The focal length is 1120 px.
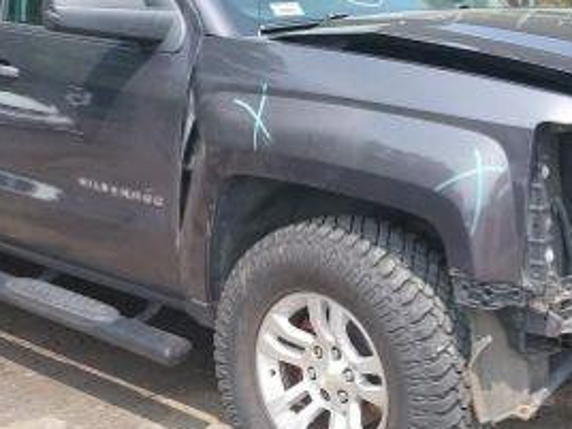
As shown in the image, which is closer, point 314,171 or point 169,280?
point 314,171

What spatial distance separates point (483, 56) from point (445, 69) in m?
0.12

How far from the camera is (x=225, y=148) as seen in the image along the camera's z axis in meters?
3.61

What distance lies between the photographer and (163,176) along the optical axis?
3.86 metres

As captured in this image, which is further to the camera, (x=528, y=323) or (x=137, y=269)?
(x=137, y=269)

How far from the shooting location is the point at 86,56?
406 centimetres

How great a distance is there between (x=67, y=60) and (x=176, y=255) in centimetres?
86

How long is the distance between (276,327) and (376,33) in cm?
98

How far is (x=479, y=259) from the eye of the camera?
9.93ft

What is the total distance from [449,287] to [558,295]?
13.6 inches

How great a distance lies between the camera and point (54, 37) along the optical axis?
4.21 m

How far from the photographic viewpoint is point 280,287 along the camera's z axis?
350 centimetres

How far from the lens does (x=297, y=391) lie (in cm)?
358

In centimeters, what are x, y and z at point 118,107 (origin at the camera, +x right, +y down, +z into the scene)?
(-59, -38, 395)

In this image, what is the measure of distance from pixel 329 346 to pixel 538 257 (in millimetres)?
776

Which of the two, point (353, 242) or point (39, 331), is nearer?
point (353, 242)

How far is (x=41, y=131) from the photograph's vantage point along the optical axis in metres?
4.26

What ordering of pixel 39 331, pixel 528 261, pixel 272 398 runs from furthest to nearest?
pixel 39 331, pixel 272 398, pixel 528 261

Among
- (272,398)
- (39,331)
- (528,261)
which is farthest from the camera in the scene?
(39,331)

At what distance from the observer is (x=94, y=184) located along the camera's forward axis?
13.4ft

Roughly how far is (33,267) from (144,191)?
2215 millimetres

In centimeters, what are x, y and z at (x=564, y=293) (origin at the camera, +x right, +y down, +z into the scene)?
(76, 21, 305)

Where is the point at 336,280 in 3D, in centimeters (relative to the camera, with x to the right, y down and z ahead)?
(15, 20, 332)
